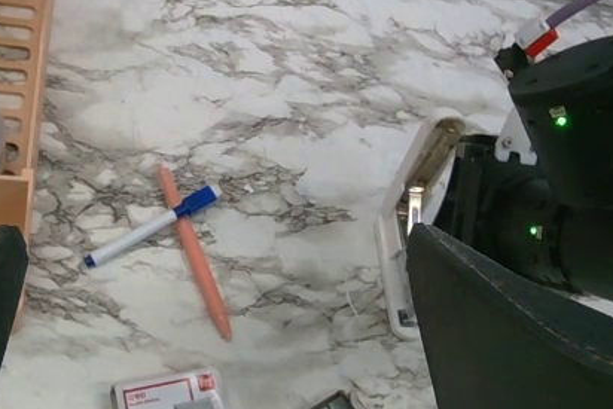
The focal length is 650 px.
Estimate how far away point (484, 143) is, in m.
0.383
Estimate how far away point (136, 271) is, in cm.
45.2
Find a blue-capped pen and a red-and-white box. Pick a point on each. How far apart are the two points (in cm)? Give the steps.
Blue-capped pen: pixel (201, 198), depth ≈ 47.3 cm
Red-and-white box: pixel (167, 406), depth ≈ 39.4 cm
Offset across the image ≈ 12.4 cm
Depth offset = 47.3 - 39.4 = 7.9 cm
Total distance = √(offset across the image² + depth offset²) = √(12.4² + 7.9²) = 14.7 cm
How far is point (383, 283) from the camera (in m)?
0.503
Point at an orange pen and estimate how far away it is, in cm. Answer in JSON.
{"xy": [194, 250], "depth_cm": 46.4}
